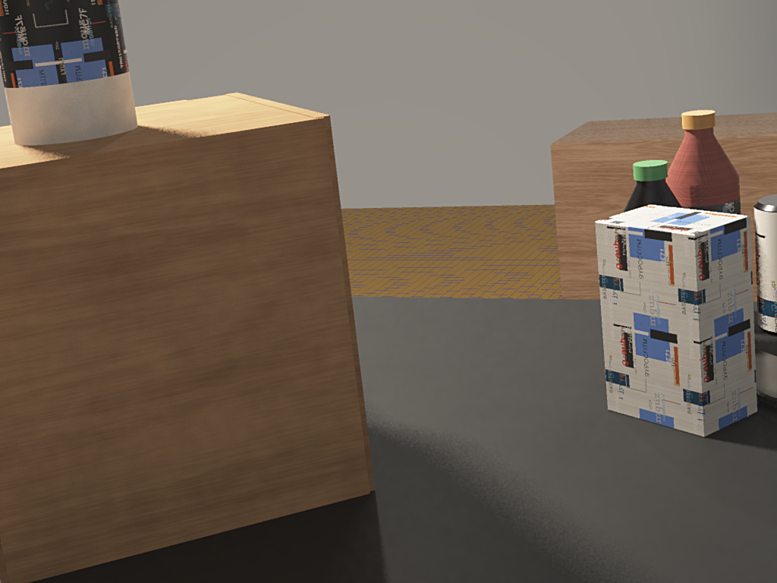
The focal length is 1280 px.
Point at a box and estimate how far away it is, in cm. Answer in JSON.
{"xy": [677, 316], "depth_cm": 95.5}
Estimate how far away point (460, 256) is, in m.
5.16
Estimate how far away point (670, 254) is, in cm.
94.6
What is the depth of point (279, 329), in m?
0.88
